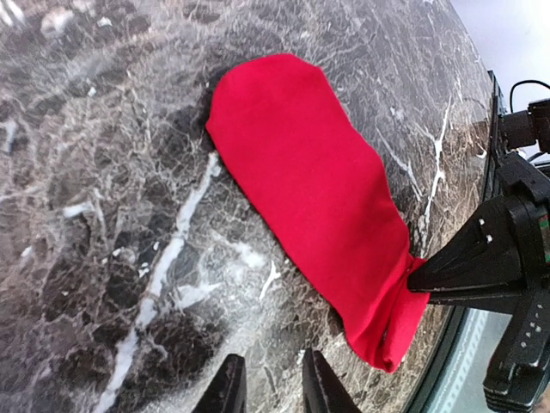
distance from camera to the spot at (121, 179) (cm): 10
depth at the spot at (147, 143) (cm): 11
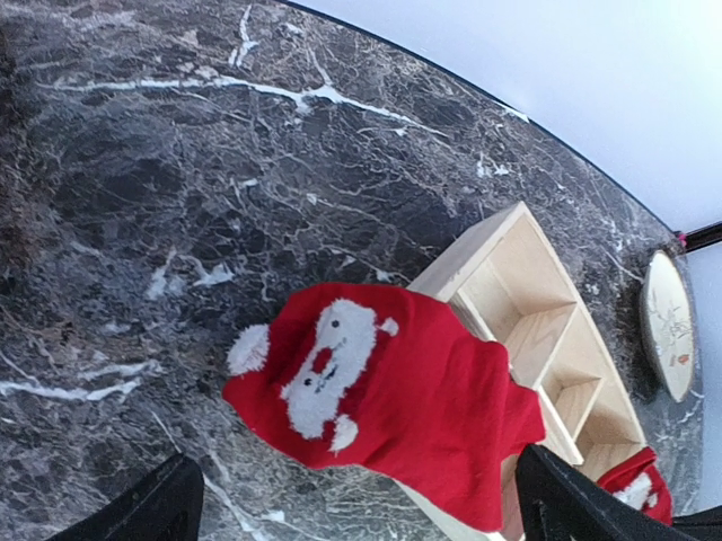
distance from camera to the spot at (78, 343) (cm): 15
depth at the spot at (407, 42) (cm): 32
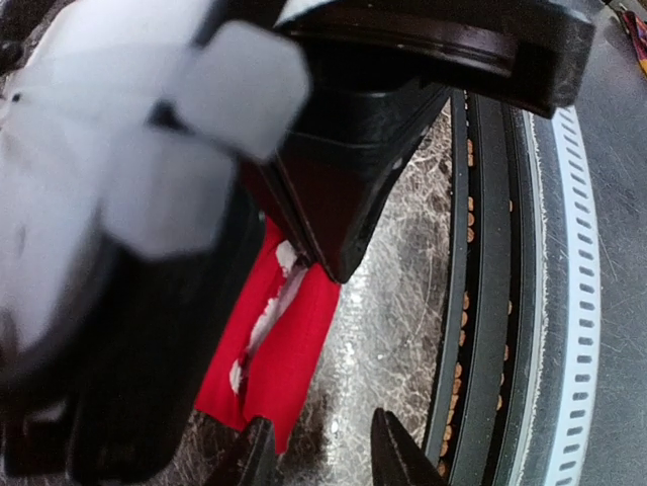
distance from camera to the spot at (27, 323) (cm): 2
depth at the spot at (309, 331) (cm): 12
